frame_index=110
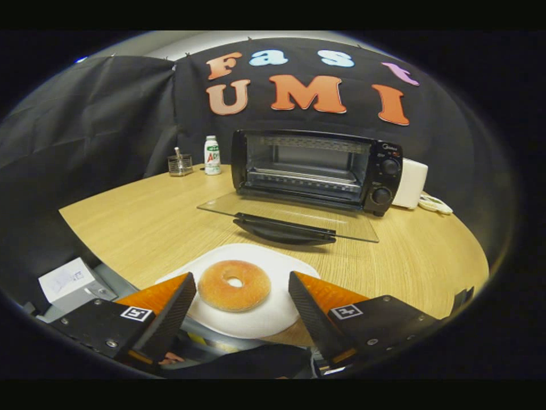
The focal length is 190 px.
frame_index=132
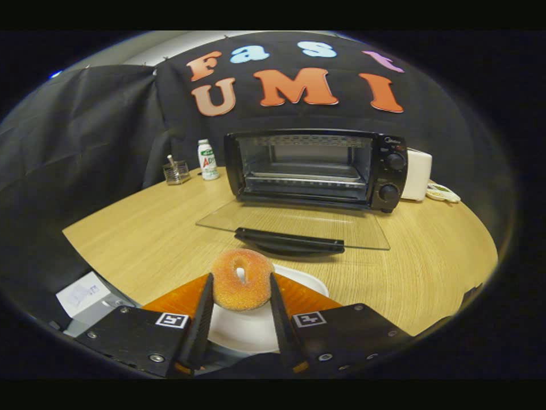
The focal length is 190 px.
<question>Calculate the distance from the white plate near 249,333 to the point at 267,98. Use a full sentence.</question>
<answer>distance from the white plate near 249,333 to the point at 267,98 is roughly 38.3 inches</answer>
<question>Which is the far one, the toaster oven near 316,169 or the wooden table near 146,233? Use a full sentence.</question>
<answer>When the toaster oven near 316,169 and the wooden table near 146,233 are compared by camera distance, the farther is the toaster oven.</answer>
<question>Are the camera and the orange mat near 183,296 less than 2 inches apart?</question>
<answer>no</answer>
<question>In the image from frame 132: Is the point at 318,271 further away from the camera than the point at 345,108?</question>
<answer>no</answer>
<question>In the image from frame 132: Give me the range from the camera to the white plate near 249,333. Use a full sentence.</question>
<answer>The white plate near 249,333 is at a depth of 5.2 inches.</answer>
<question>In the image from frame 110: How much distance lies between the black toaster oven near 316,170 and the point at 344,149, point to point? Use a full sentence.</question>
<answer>The Euclidean distance from the black toaster oven near 316,170 to the point at 344,149 measures 5.2 inches.</answer>
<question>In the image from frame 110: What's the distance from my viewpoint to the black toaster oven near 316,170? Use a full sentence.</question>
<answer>The estimated depth of the black toaster oven near 316,170 from the camera is 19.0 inches.</answer>
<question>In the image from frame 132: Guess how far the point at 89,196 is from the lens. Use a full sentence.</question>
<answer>The range from the camera to the point at 89,196 is 23.5 inches.</answer>
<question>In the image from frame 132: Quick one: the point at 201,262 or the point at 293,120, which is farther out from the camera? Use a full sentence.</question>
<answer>Of the pair the point at 293,120 and the point at 201,262, the one farther out is the point at 293,120.</answer>
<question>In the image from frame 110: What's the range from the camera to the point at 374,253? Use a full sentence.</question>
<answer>Seen from the camera, the point at 374,253 lies at a depth of 9.4 inches.</answer>
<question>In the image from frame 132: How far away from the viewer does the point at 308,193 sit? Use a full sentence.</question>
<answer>Looking through the camera, the point at 308,193 is about 14.4 inches away.</answer>
